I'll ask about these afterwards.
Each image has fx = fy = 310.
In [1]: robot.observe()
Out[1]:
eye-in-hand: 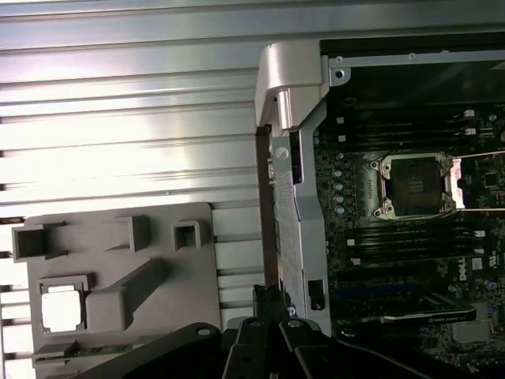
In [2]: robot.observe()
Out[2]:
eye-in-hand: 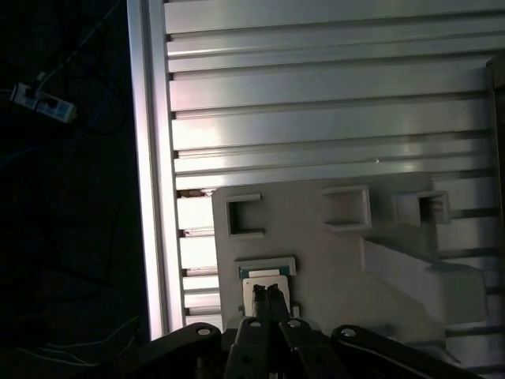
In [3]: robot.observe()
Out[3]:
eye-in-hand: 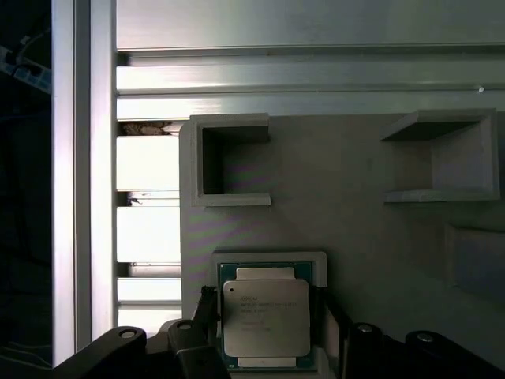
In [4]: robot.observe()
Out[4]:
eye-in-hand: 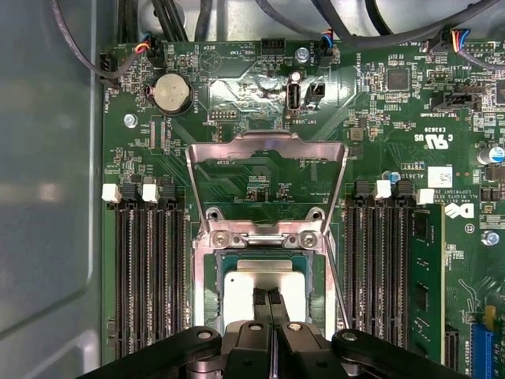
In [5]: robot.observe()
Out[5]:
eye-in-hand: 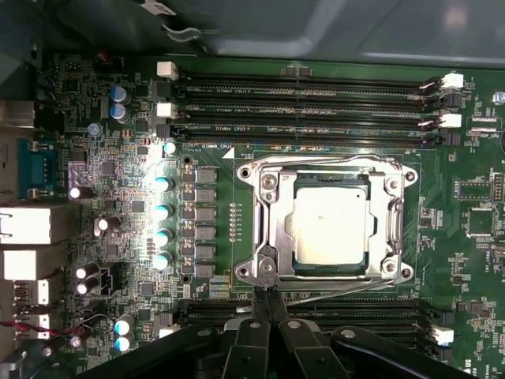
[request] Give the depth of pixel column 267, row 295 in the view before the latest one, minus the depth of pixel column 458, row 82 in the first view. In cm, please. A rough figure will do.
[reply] -12 cm
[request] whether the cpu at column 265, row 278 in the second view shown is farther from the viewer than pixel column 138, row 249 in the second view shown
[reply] nope
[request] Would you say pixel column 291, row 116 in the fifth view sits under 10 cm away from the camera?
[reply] nope
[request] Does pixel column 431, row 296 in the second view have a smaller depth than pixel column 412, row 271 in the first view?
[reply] yep
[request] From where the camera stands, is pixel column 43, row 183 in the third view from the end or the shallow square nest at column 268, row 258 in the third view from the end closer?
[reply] the shallow square nest at column 268, row 258 in the third view from the end
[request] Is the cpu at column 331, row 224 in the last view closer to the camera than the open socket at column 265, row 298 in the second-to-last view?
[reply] nope
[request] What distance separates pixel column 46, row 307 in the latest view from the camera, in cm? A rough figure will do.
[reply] 16 cm
